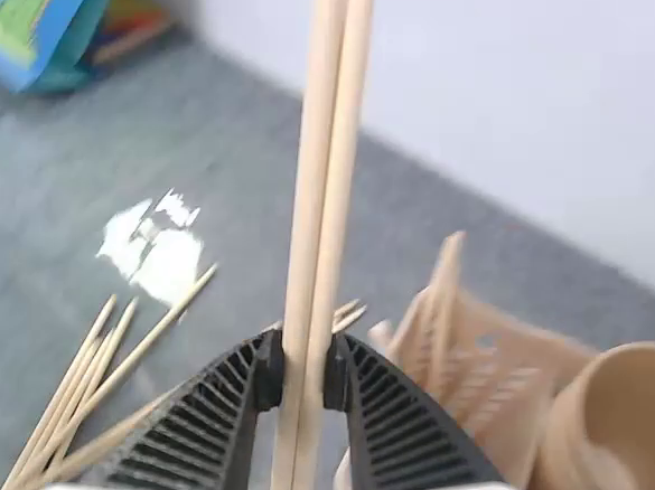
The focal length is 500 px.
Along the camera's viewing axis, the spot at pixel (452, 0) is 41.9 cm out.
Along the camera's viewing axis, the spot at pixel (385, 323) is 35.8 cm out.
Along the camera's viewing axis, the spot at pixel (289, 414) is 12.5 cm out.
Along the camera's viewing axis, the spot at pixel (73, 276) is 39.6 cm out.
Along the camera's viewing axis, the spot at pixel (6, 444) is 32.5 cm out.
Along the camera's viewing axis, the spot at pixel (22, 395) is 34.3 cm out.
